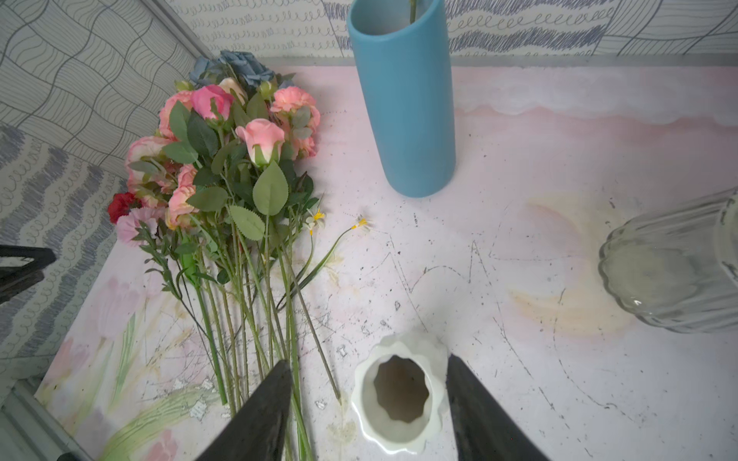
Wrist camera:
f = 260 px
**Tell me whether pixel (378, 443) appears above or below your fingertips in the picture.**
Pixel (378, 443) appears below the fingertips in the picture.

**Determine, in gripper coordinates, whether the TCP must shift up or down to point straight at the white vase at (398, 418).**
Move down.

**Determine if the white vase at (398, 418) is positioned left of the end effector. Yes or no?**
no

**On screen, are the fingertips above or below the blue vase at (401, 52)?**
In the photo, the fingertips are below the blue vase at (401, 52).

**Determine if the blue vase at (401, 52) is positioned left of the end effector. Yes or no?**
no

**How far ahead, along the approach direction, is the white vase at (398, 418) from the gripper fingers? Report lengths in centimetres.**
Looks like 2.4 cm.

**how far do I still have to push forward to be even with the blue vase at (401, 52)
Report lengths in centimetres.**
15.2 cm forward.

